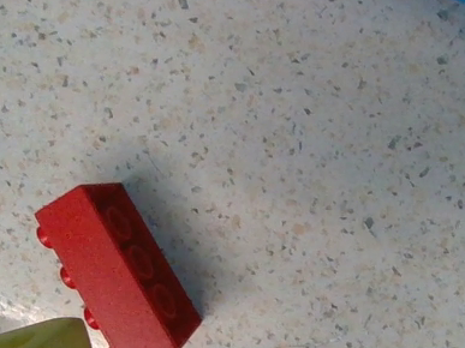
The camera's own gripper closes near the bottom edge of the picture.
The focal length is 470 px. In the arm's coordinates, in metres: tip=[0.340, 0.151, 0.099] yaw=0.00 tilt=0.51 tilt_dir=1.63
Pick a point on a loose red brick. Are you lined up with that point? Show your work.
Loose red brick: pixel (118, 277)
Going straight down, the gripper lands at: (310, 269)
Offset right in the picture ≈ -0.061 m
Offset up in the picture ≈ 0.003 m
Picture right, in the arm's axes = (cos(yaw), sin(yaw)) = (cos(0.00), sin(0.00)) = (1.000, 0.000)
Picture up, in the arm's axes = (-sin(yaw), cos(yaw)) = (0.000, 1.000)
Move = offset right × picture right + offset up × picture up = -0.061 × (1.000, 0.000) + 0.003 × (0.000, 1.000) = (-0.061, 0.003) m
Goal = tip + move = (0.340, 0.151) + (-0.061, 0.003) = (0.279, 0.154) m
Length of the move = √((-0.061)² + 0.003²) = 0.061 m
Lined up (within 0.02 m)? 0.061 ≥ 0.02, so no
